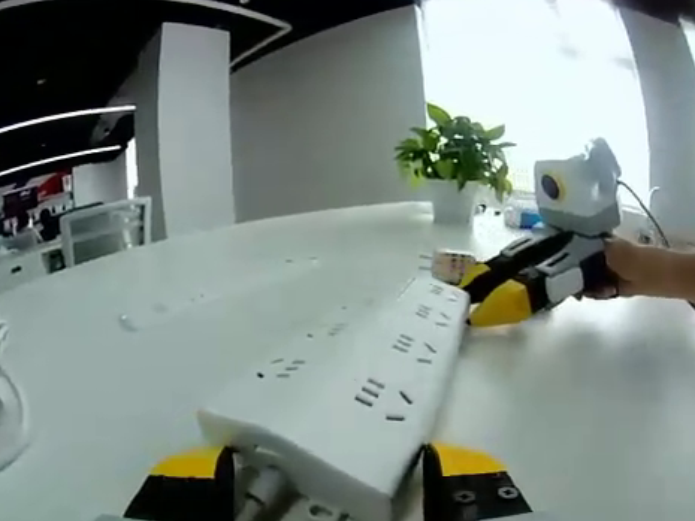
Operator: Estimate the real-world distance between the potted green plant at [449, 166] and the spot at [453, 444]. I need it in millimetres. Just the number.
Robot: 794
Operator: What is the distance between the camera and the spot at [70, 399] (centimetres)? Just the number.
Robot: 13
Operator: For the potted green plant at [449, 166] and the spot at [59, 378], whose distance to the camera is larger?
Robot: potted green plant at [449, 166]
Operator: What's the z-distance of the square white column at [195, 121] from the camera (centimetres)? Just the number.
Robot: 226
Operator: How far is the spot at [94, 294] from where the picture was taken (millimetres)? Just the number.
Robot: 342
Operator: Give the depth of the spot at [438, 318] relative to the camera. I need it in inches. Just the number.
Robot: 8
